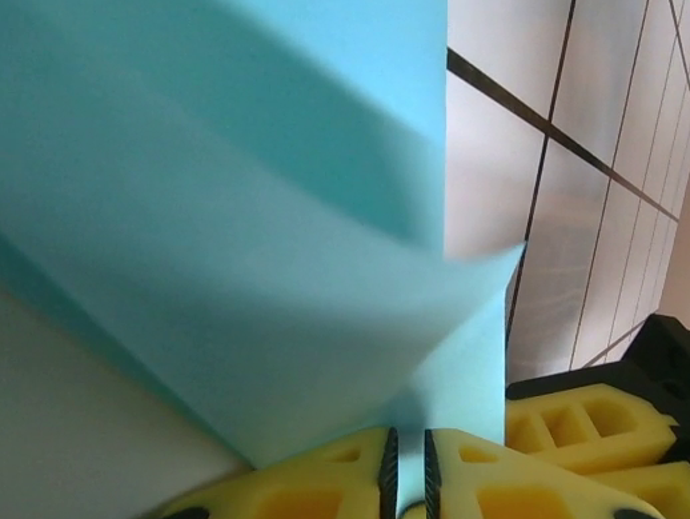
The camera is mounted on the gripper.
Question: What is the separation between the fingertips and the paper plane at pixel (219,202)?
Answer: 2.3 in

